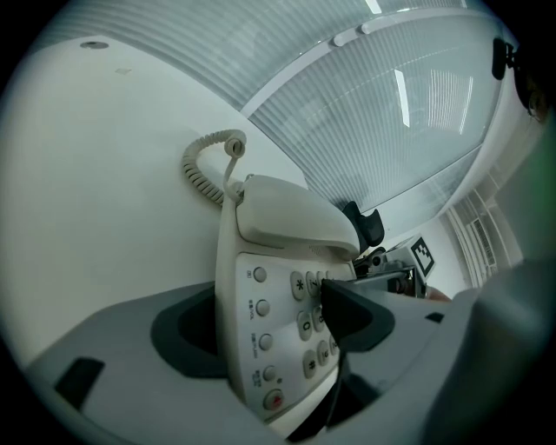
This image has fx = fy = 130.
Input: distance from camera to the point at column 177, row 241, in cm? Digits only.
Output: 9.6
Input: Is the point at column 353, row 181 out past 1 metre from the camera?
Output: No.
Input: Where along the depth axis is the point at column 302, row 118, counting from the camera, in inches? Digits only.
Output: 14.5
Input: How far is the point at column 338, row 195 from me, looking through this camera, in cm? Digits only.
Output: 76.2
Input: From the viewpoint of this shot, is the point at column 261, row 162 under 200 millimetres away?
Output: No.
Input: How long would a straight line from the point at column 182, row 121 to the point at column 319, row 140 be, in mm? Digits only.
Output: 458
